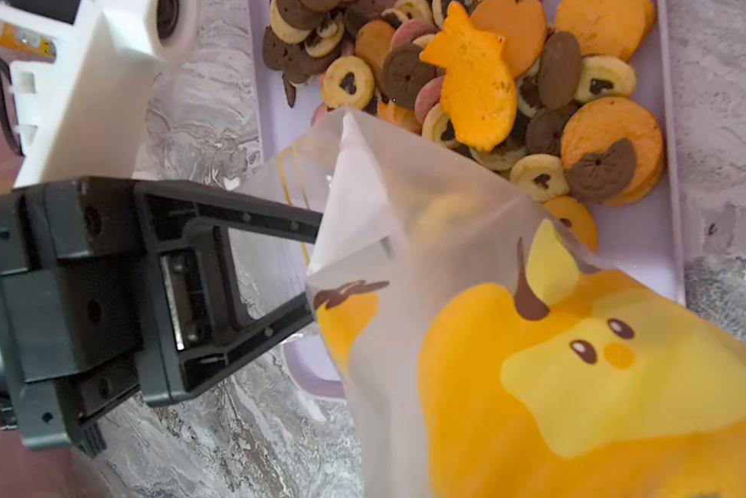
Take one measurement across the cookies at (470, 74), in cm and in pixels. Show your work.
Physical size ~ 3.1 cm
Opposite edges: (442, 87), (504, 61)
Size in the image = sqrt((504 - 442)**2 + (87 - 61)**2) = 67 px
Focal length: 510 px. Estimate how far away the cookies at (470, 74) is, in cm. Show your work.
Distance from the camera = focal length * physical size / size in the image = 510 * 3.1 / 67 = 23.6 cm
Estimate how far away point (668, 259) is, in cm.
23.6
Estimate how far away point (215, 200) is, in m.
0.16
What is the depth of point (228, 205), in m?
0.16
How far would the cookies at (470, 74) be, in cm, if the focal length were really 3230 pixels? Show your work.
Distance from the camera = focal length * physical size / size in the image = 3230 * 3.1 / 67 = 149.4 cm
